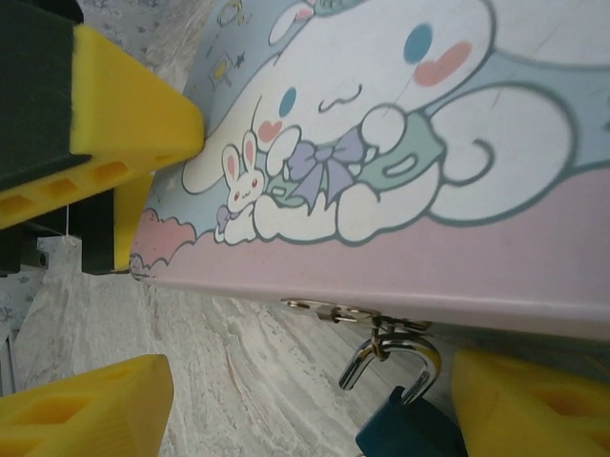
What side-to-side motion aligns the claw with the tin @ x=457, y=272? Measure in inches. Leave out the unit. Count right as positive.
0.7
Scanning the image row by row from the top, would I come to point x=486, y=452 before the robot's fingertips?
no
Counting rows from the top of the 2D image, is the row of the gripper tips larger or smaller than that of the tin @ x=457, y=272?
larger
